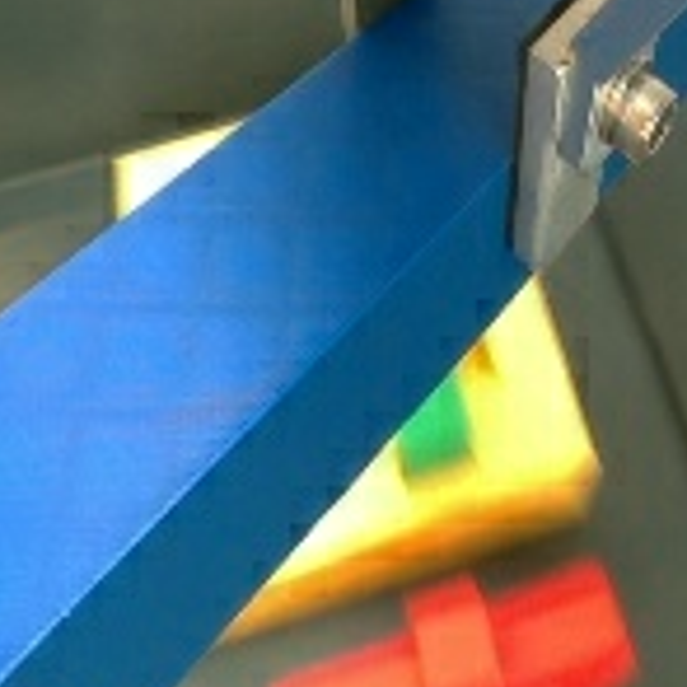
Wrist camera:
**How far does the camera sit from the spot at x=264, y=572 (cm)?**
Depth: 11.7 cm.

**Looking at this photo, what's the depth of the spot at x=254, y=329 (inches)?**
The spot at x=254, y=329 sits about 4.2 in away.

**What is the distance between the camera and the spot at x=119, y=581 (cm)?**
9.3 cm.

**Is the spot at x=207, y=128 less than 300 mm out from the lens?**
No

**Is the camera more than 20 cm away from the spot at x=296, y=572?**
Yes

